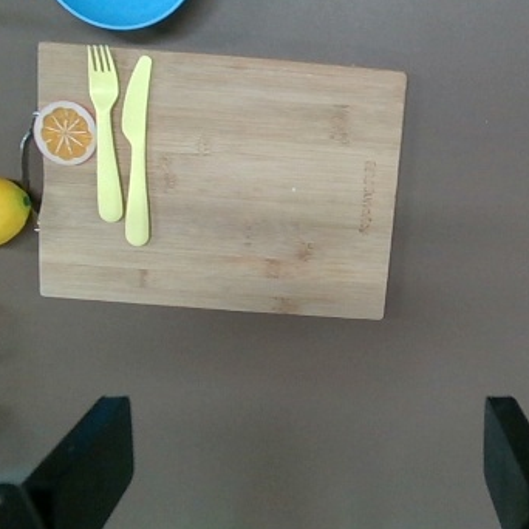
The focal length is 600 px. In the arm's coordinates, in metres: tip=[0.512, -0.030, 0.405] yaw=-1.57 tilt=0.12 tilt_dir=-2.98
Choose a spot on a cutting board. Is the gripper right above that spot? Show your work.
Cutting board: at (220, 184)
Where the gripper would land: (327, 162)
Gap right in the image ≈ -0.099 m
Gap up in the image ≈ -0.018 m
Image right, in the arm's axes = (cos(yaw), sin(yaw)) = (cos(-1.57), sin(-1.57)) = (0.001, -1.000)
Image up, in the arm's axes = (-sin(yaw), cos(yaw)) = (1.000, 0.001)
Move = gap right * image right + gap up * image up = -0.099 * (0.001, -1.000) + (-0.018) * (1.000, 0.001) = (-0.018, 0.099) m
Target = tip + move = (0.512, -0.030) + (-0.018, 0.099) = (0.494, 0.069) m
Length of the move = sqrt((-0.018)^2 + 0.099^2) = 0.101 m
Lined up (within 0.02 m)? 0.101 >= 0.02, so no
